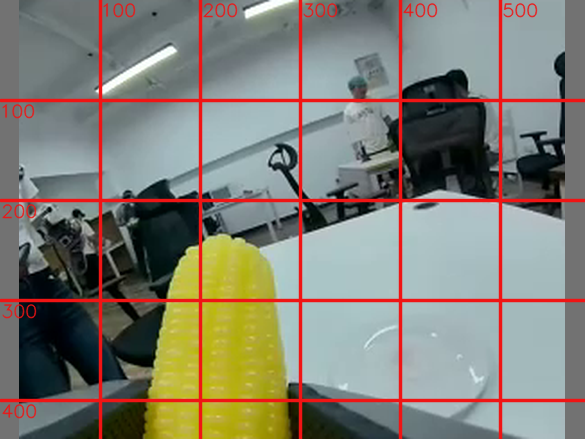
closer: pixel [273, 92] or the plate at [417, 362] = the plate at [417, 362]
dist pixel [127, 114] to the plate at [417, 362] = 5.65 metres
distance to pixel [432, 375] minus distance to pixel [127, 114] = -4.20 metres
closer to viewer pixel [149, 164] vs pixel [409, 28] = pixel [409, 28]
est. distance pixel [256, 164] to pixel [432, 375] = 4.68 metres
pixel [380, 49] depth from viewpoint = 4.37 metres
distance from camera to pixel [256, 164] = 4.72 metres
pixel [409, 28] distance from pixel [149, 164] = 4.92 metres
